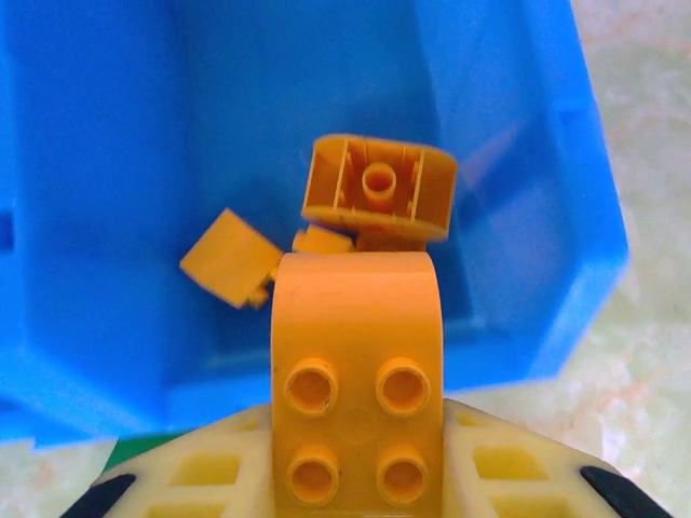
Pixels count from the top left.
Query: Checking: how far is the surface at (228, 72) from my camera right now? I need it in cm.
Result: about 22.1 cm
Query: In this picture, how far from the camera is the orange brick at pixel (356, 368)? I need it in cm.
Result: about 7.1 cm
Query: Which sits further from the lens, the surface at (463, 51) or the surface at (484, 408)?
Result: the surface at (484, 408)
